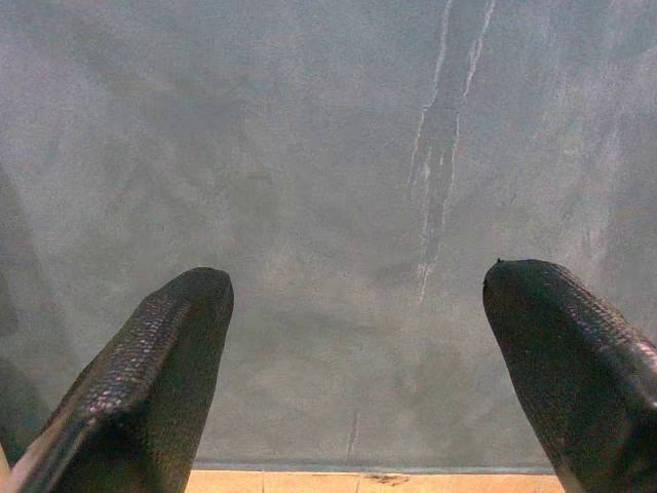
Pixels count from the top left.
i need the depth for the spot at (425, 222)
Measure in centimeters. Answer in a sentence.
The camera is separated from the spot at (425, 222) by 51.7 centimeters.

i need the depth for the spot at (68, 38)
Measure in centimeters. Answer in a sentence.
The camera is separated from the spot at (68, 38) by 39.4 centimeters.

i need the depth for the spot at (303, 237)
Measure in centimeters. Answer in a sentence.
The camera is separated from the spot at (303, 237) by 51.6 centimeters.

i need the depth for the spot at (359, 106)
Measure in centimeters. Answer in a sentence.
The camera is separated from the spot at (359, 106) by 44.2 centimeters.

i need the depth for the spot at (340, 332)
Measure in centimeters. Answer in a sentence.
The camera is separated from the spot at (340, 332) by 59.8 centimeters.

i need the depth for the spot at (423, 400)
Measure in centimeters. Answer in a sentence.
The camera is separated from the spot at (423, 400) by 68.6 centimeters.

